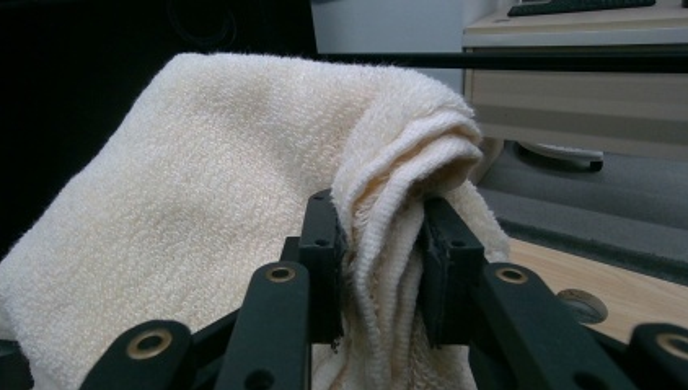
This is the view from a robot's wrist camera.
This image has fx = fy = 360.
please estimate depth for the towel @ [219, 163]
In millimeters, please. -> 135 millimetres
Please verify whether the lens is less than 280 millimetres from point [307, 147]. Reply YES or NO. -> YES
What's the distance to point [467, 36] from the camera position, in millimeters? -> 1268 millimetres
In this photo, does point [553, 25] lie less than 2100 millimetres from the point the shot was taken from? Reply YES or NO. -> YES
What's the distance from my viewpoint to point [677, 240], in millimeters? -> 1228 millimetres
